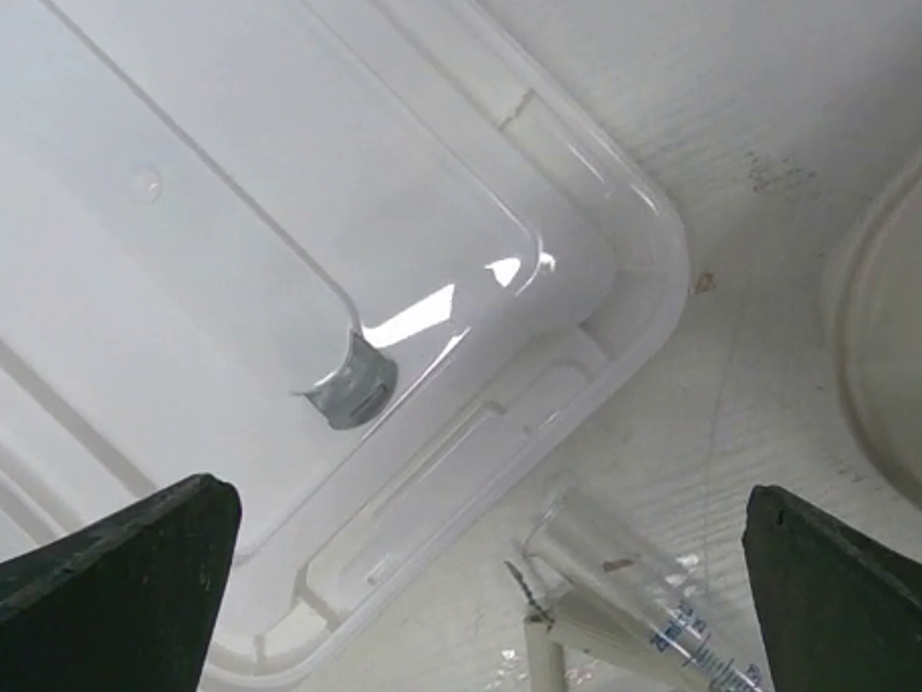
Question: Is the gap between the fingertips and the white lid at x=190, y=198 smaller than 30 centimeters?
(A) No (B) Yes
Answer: (B) Yes

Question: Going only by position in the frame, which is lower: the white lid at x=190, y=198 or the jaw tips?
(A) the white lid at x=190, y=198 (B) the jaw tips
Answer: (B) the jaw tips

